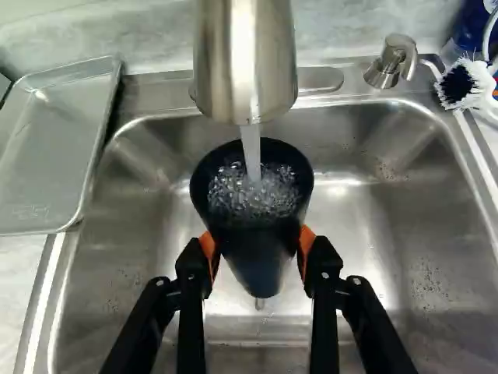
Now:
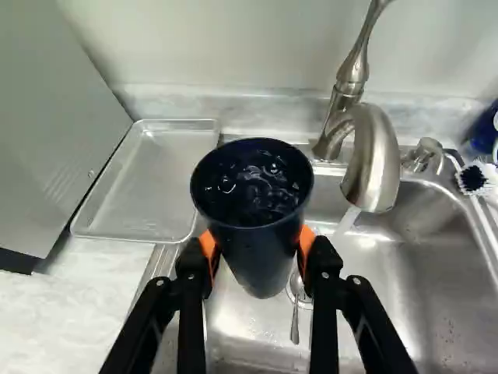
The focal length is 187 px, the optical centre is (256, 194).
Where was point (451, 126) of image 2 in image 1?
[428, 19]
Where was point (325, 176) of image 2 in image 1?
hidden
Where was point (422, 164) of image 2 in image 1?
[392, 74]
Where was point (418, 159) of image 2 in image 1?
[386, 69]
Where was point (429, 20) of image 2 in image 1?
out of view
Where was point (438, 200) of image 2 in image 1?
[413, 123]
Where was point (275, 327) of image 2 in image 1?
[237, 297]
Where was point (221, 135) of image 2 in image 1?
[127, 77]
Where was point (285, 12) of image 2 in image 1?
out of view
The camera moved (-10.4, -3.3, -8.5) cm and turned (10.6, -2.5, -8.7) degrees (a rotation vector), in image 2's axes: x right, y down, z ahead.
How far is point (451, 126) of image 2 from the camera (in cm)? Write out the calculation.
Same point in image 1: (428, 19)
Lens distortion: too large to triangulate
Depth by eye ≈ 40.7 cm
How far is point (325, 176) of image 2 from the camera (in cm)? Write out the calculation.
Same point in image 1: hidden, so can't triangulate
Depth by eye ≈ 41.6 cm
